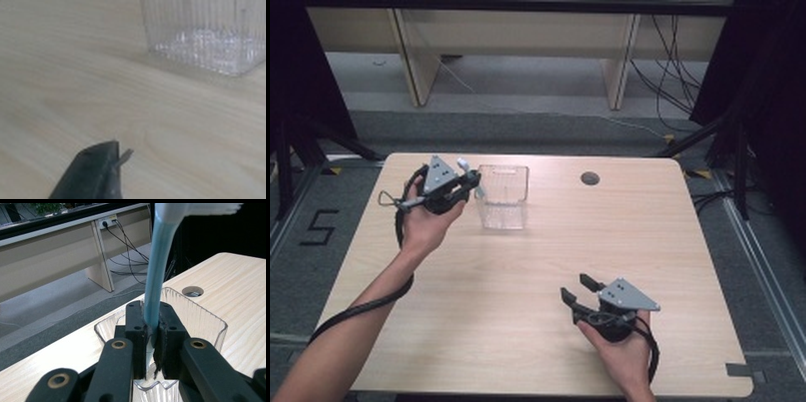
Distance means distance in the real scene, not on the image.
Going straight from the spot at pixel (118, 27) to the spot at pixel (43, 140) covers 19 centimetres.
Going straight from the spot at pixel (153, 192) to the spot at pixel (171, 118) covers 7 centimetres.
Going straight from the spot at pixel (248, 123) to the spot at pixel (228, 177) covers 5 centimetres.
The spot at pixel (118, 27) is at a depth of 42 centimetres.
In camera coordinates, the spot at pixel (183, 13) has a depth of 32 centimetres.
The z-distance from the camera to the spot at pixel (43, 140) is 26 centimetres.
